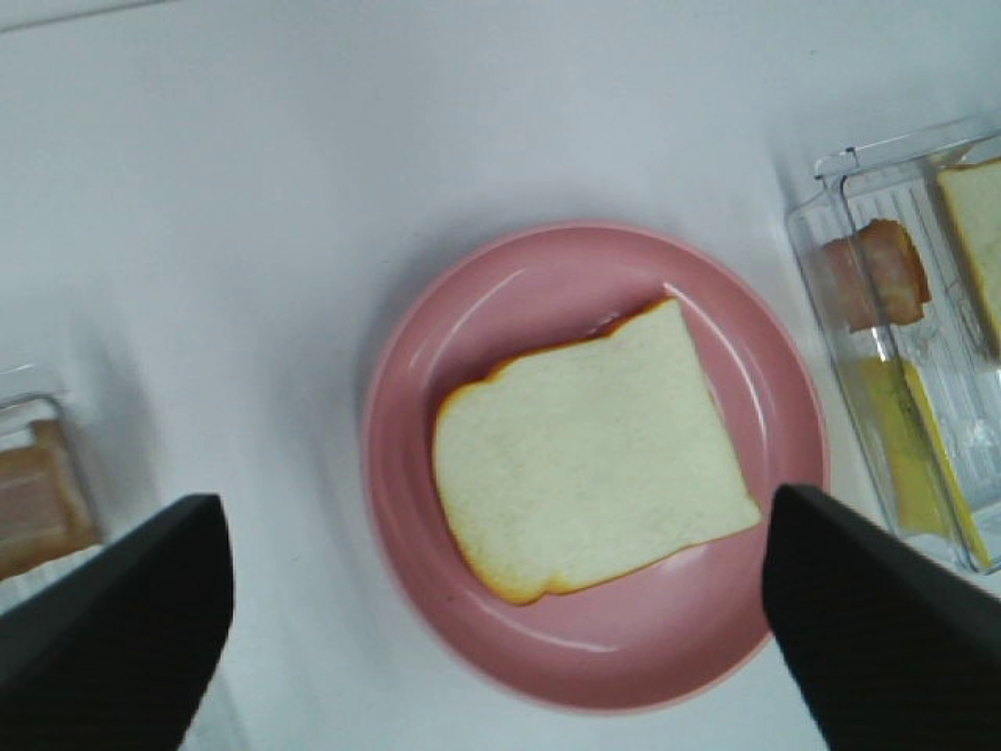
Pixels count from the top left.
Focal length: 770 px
The breadth of the bread at <587, 454> is about 13 cm.
Taking depth into account, the bread at <587, 454> and the plate at <471, 299> are 8 cm apart.
